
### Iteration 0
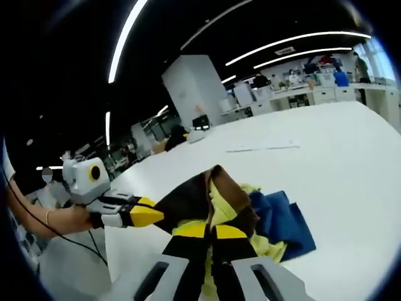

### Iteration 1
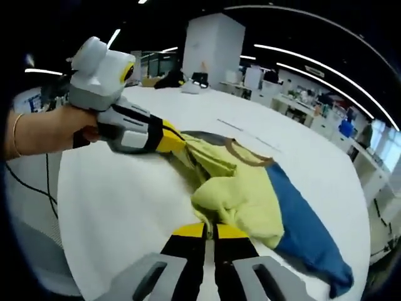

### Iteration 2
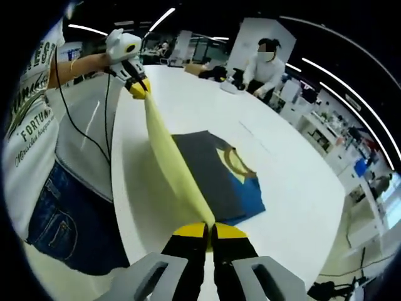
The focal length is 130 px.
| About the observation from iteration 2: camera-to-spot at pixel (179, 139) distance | 419 mm |
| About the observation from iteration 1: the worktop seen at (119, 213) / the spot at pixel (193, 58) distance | 3694 mm |
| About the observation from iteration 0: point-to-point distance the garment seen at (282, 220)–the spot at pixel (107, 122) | 5757 mm |
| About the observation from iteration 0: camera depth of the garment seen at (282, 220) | 162 mm |
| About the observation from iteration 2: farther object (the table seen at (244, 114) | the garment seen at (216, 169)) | the table |
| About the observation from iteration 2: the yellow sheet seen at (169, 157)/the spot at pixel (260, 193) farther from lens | the spot at pixel (260, 193) |
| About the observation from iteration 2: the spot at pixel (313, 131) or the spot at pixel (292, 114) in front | the spot at pixel (292, 114) |
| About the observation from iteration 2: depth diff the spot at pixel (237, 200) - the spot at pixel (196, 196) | 189 mm |
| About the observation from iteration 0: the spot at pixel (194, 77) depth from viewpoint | 2916 mm |
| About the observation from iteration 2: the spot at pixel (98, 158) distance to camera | 272 mm |
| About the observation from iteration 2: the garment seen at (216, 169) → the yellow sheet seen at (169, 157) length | 230 mm |
